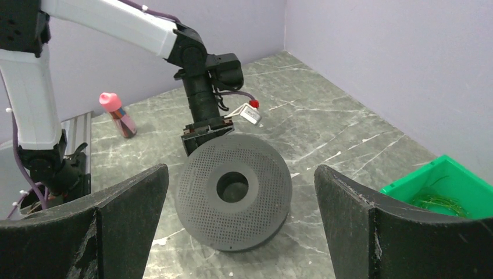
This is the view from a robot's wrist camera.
If detections are sorted by top-left-origin y in descending order, which comes first, the small bottle at pixel (x=110, y=101) or the perforated flange? The perforated flange
If the perforated flange slid into the small bottle at pixel (x=110, y=101), which way would the small bottle at pixel (x=110, y=101) get knocked from the camera's view, left or right? Left
Is the perforated flange the wrong answer to 'which is more to the left in this image, the perforated flange or the small bottle at pixel (x=110, y=101)?' Yes
Which is nearer to bumping into the bottom border of the picture: the small bottle at pixel (x=110, y=101) or the perforated flange? The perforated flange
A robot reported the small bottle at pixel (x=110, y=101) as the less distant object compared with the perforated flange. Was that report accurate? No
If the perforated flange and the small bottle at pixel (x=110, y=101) swapped places, would the perforated flange end up farther from the camera than it is now? Yes
